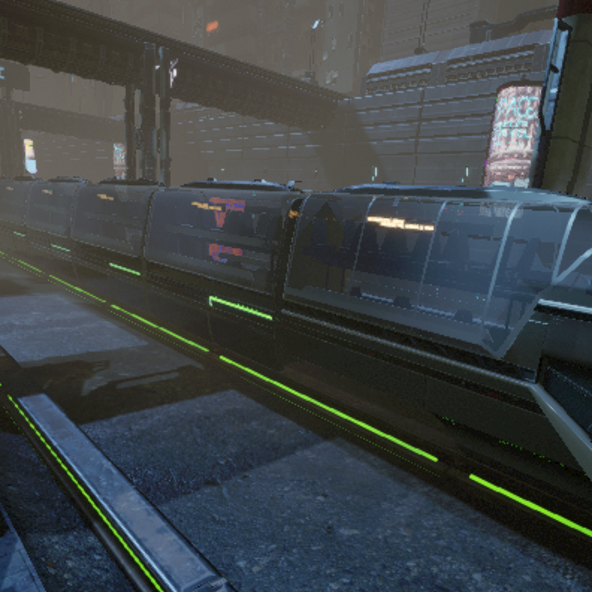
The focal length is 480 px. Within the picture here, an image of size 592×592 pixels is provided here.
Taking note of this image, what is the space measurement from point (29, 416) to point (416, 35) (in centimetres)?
4300

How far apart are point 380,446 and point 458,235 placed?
17.8 feet

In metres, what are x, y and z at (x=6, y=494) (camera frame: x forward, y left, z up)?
(7.90, 4.84, -3.35)

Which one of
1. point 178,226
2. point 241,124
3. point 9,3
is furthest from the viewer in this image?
point 241,124

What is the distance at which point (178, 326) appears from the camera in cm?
1793

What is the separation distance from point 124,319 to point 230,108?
15.4m

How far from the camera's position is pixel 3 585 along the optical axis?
17.9 feet

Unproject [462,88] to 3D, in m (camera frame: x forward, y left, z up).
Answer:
(27.42, -9.26, 11.28)

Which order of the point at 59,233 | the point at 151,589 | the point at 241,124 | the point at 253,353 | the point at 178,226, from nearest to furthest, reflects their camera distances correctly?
the point at 151,589 < the point at 253,353 < the point at 178,226 < the point at 59,233 < the point at 241,124

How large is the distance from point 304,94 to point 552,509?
1150 inches

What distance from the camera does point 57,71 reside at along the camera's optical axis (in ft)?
81.5

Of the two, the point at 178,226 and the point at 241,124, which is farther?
the point at 241,124

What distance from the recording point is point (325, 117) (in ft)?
112

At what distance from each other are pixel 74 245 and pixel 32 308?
373cm

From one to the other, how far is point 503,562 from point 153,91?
2641 cm

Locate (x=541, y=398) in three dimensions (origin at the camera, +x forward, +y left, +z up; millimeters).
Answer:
(7743, -4131, -1733)

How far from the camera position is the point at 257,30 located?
186 feet

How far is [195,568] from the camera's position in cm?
631

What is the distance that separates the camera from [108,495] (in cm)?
788

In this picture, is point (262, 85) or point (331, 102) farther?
point (331, 102)

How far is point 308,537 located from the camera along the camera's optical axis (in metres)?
8.13

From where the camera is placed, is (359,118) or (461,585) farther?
(359,118)

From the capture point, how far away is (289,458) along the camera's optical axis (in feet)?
35.7
